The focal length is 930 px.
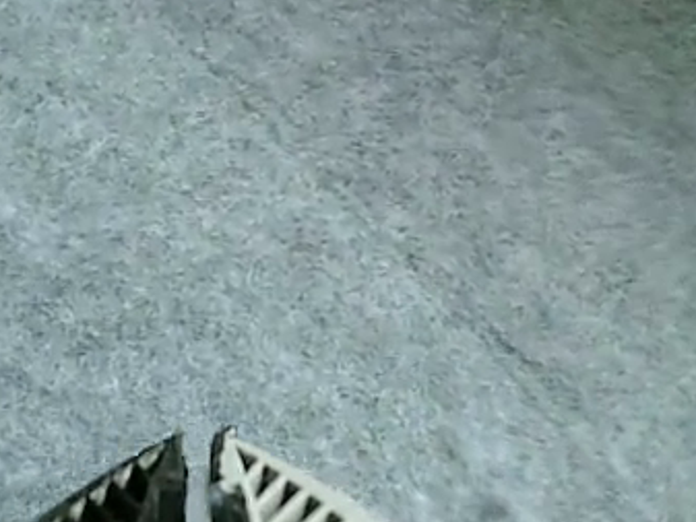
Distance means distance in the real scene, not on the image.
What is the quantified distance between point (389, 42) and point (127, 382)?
159mm

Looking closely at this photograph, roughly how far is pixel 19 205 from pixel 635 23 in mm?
231

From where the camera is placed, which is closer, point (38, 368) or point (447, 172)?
point (38, 368)

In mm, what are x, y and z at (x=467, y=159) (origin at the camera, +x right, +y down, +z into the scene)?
(38, -32, 311)

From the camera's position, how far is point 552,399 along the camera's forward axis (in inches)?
10.49

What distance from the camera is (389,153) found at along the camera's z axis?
1.002ft

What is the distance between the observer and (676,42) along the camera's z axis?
0.360 meters

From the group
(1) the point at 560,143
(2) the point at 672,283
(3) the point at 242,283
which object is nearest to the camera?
(3) the point at 242,283

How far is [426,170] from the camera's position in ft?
1.000

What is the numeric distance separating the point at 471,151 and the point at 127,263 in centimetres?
12.0

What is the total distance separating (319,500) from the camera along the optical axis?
114 millimetres

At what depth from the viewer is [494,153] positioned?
1.031 ft

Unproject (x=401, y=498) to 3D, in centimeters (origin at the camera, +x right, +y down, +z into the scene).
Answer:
(1.4, 6.1, 24.1)

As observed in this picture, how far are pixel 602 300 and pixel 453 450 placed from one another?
0.235ft

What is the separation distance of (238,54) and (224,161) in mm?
47

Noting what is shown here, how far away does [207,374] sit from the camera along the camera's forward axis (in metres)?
0.249

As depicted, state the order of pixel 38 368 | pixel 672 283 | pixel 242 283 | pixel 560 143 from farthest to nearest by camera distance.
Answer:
pixel 560 143 → pixel 672 283 → pixel 242 283 → pixel 38 368

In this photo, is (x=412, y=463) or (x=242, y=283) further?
(x=242, y=283)

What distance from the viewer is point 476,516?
0.794 feet

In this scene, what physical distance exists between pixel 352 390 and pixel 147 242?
7.4 cm

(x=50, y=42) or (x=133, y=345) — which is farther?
(x=50, y=42)

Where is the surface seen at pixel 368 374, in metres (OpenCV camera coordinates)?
(0.006, 0.032, 0.259)

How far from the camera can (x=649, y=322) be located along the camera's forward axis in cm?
28.7
